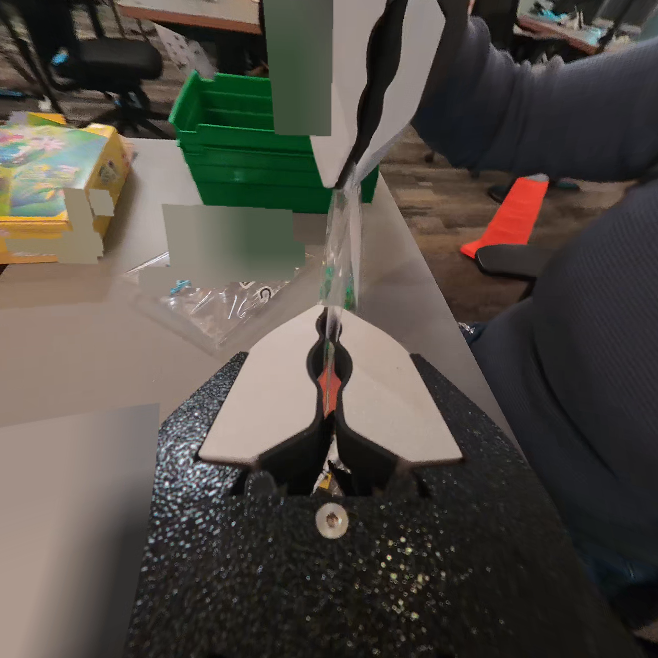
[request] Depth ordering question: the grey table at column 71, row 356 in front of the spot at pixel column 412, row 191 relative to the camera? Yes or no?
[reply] Yes
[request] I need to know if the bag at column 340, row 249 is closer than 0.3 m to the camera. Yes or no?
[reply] Yes
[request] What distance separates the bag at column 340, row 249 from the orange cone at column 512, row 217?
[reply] 1.681 m
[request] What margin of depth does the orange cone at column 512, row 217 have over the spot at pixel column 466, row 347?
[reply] 1.045 m
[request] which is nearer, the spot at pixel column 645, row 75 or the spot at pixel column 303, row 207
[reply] The spot at pixel column 645, row 75
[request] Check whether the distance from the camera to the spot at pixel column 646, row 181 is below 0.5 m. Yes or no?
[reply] Yes
